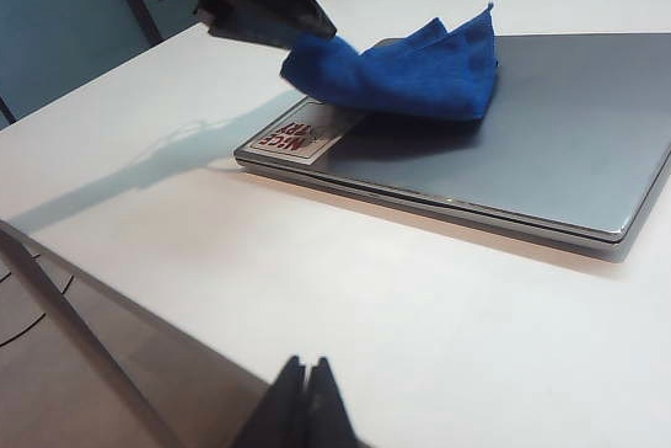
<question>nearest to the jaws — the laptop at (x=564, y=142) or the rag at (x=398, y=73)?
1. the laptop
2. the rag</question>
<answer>1</answer>
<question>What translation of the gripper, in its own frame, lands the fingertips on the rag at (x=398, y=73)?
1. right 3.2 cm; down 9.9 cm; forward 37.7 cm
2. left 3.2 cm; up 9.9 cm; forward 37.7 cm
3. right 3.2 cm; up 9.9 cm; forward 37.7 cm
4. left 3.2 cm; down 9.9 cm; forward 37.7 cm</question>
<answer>1</answer>
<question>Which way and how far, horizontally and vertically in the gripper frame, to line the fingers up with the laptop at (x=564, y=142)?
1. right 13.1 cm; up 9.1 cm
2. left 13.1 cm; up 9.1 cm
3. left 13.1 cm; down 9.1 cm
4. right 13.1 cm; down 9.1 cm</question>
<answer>4</answer>
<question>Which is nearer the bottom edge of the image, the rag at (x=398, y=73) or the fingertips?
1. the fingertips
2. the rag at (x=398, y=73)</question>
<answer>1</answer>
